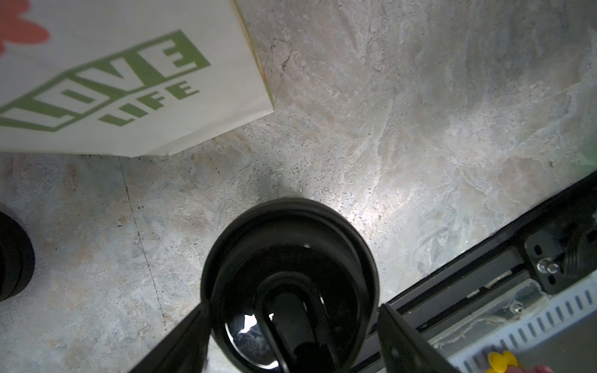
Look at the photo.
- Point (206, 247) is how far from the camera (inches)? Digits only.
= 8.3
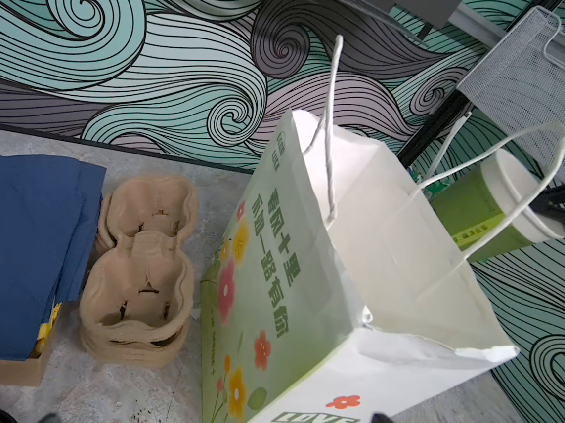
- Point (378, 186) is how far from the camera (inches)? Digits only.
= 13.8
